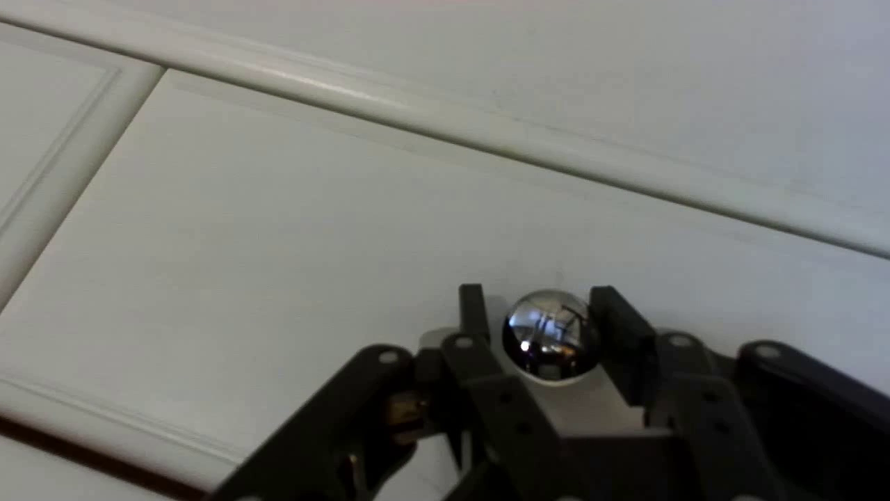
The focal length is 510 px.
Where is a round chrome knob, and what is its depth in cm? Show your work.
Position in the image: (551, 336)
Edge pixels: (532, 292), (565, 382)
Size in the image = √((565 - 532)² + (382 - 292)²) = 96 px
Physical size ≈ 2.9 cm
Depth = focal length · physical size / size in the image = 510 · 2.9 / 96 = 15.4 cm
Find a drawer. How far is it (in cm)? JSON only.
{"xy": [278, 209], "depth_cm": 19.3}
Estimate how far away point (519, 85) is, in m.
0.213
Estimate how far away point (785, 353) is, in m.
0.118
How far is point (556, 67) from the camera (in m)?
0.217
